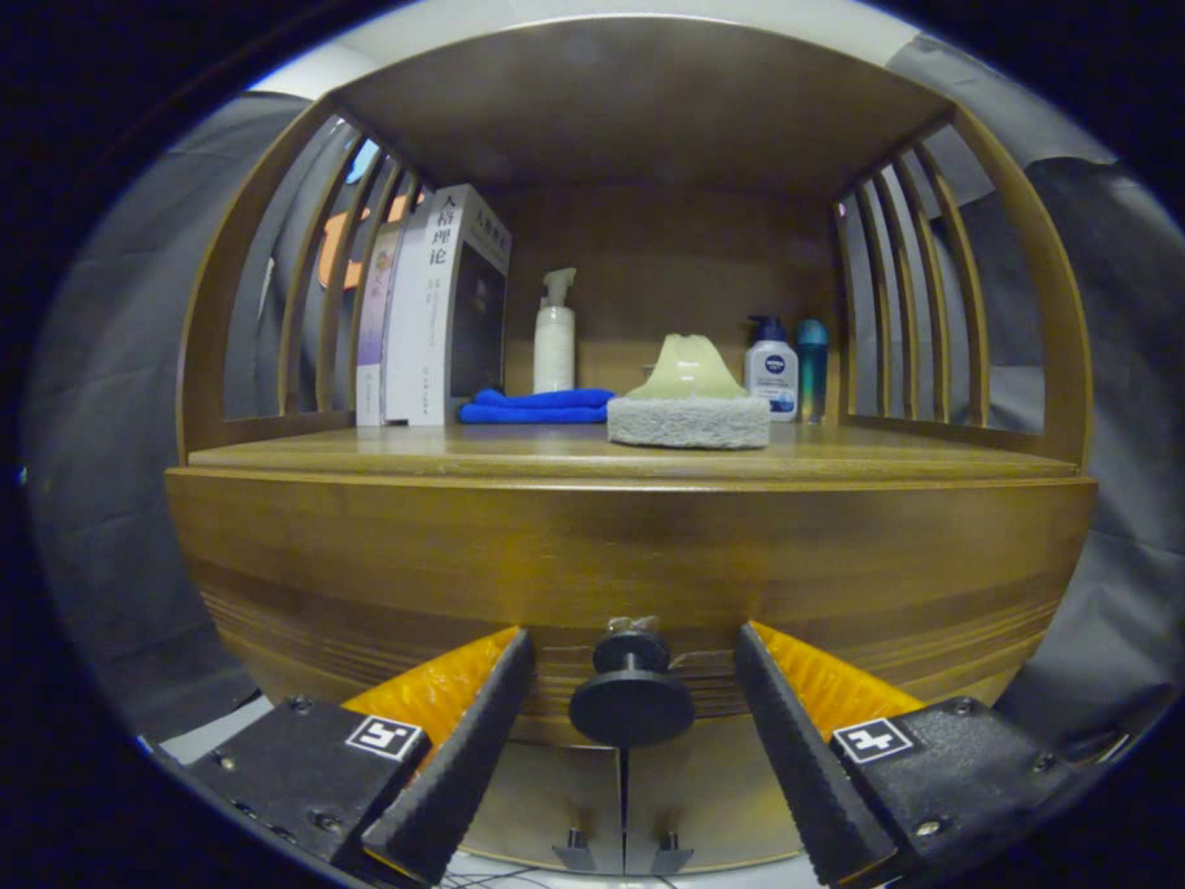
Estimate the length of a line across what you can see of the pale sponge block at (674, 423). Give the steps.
True size: about 6.9 cm
Edges: (607, 423), (769, 423)
Apparent size = 769 - 607 = 162 px
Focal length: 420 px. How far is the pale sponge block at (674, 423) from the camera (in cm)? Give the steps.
Distance = focal length * true size / apparent size = 420 * 6.9 / 162 = 17.9 cm
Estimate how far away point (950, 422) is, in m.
0.281
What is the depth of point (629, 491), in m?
0.133
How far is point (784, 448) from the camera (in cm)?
17.7
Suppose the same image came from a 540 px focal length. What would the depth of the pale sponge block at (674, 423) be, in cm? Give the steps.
Distance = focal length * true size / apparent size = 540 * 6.9 / 162 = 23.0 cm
